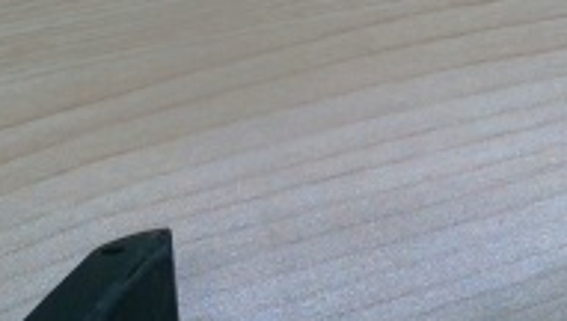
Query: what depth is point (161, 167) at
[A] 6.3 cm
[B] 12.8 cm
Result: [B] 12.8 cm
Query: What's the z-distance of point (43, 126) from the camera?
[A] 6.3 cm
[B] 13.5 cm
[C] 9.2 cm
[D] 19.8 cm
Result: [B] 13.5 cm
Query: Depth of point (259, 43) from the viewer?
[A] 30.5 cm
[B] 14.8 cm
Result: [B] 14.8 cm
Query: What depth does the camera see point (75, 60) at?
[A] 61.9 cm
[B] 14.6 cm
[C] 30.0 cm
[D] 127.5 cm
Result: [B] 14.6 cm
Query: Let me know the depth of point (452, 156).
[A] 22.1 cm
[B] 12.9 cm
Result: [B] 12.9 cm
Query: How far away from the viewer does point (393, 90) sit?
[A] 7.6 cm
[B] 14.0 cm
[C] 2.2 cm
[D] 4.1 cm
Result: [B] 14.0 cm
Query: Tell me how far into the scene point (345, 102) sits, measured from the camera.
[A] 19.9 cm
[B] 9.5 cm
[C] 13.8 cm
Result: [C] 13.8 cm
